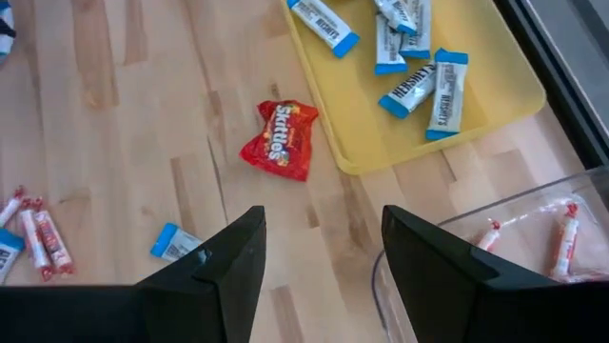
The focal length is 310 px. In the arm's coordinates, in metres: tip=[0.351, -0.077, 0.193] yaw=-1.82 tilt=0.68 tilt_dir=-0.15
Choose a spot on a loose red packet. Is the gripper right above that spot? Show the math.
Loose red packet: at (281, 139)
Going straight down, the gripper lands at: (329, 254)
Gap right in the image ≈ -0.046 m
Gap up in the image ≈ 0.109 m
Image right, in the arm's axes = (cos(yaw), sin(yaw)) = (cos(-1.82), sin(-1.82)) = (-0.247, -0.969)
Image up, in the arm's axes = (-sin(yaw), cos(yaw)) = (0.969, -0.247)
Move = gap right × image right + gap up × image up = -0.046 × (-0.247, -0.969) + 0.109 × (0.969, -0.247) = (0.117, 0.018) m
Goal = tip + move = (0.351, -0.077) + (0.117, 0.018) = (0.468, -0.059) m
Distance to move = √(0.117² + 0.018²) = 0.118 m
Lined up (within 0.02 m)? 0.118 ≥ 0.02, so no
